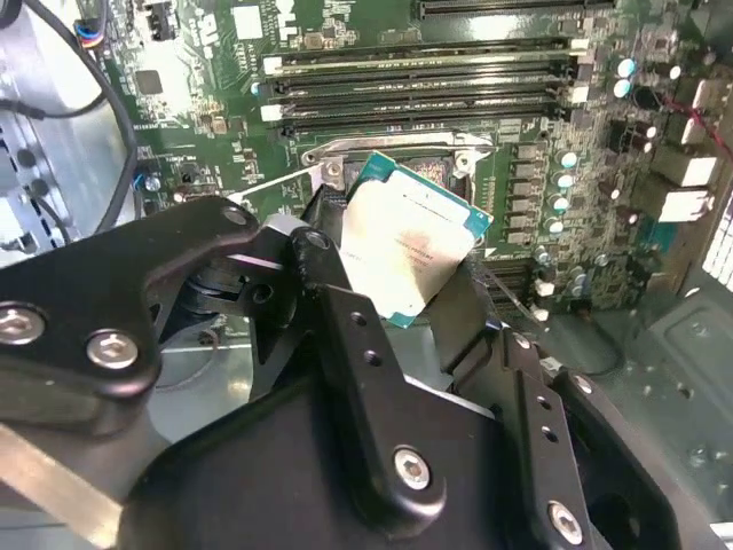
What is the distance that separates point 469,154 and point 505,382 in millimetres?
167

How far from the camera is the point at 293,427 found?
7.1cm

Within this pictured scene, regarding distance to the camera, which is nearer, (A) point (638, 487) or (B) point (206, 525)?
(B) point (206, 525)

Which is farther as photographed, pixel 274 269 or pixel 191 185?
pixel 191 185

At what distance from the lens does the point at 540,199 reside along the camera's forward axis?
0.264 meters

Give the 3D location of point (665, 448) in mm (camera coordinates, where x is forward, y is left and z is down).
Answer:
(220, -148, 87)

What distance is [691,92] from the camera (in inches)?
8.79

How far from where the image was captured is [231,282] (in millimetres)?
107

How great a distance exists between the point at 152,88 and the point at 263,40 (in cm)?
6.1

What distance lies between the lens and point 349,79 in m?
0.224

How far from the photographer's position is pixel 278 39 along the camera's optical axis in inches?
8.46

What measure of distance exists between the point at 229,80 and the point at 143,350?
0.193 meters

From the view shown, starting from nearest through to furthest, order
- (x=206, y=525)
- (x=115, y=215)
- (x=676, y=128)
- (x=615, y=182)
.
(x=206, y=525), (x=115, y=215), (x=676, y=128), (x=615, y=182)

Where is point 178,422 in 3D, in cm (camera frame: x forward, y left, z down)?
(25.1, 10.4, 8.4)

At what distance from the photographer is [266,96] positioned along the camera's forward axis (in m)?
0.211

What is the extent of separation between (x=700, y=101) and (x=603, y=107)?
0.143ft

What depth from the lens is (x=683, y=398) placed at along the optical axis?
23.0 cm

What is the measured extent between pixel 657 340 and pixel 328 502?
25.4 centimetres

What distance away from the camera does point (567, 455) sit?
0.084m

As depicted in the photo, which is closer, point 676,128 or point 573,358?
point 676,128

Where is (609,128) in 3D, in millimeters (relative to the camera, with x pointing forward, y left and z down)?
(244, -133, -77)

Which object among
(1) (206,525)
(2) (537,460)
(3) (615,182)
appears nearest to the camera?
(1) (206,525)
